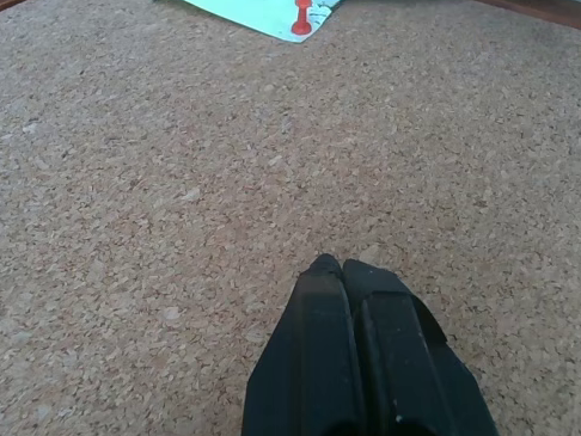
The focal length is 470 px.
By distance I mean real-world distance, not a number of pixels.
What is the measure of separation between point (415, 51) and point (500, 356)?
0.389ft

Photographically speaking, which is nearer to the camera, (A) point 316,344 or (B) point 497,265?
(A) point 316,344

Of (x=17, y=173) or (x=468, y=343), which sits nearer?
(x=468, y=343)

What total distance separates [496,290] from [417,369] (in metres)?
0.051

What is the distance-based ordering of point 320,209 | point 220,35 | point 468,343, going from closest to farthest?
point 468,343 < point 320,209 < point 220,35

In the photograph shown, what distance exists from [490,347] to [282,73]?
0.112m

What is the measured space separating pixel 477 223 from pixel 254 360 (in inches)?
2.59

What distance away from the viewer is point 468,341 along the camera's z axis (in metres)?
0.098

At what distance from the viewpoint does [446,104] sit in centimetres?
15.2

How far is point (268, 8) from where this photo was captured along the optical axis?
0.195 m

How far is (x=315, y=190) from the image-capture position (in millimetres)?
127

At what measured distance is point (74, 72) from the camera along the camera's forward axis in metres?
0.168

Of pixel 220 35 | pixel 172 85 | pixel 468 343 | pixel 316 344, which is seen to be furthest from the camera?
pixel 220 35

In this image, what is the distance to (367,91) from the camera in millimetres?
157

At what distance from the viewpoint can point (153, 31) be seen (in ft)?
0.611

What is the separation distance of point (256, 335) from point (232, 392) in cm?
1.3

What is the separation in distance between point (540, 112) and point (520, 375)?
0.092 m

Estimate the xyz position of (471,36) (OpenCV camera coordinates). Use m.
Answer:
(0.069, -0.069, 0.180)

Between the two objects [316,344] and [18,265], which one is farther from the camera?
[18,265]

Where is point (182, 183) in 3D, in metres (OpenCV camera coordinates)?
(-0.029, -0.009, 0.130)

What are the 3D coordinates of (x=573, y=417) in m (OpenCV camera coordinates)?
(0.054, 0.038, 0.087)

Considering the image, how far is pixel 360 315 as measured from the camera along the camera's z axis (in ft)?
0.250

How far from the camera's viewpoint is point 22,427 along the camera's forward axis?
0.088 meters
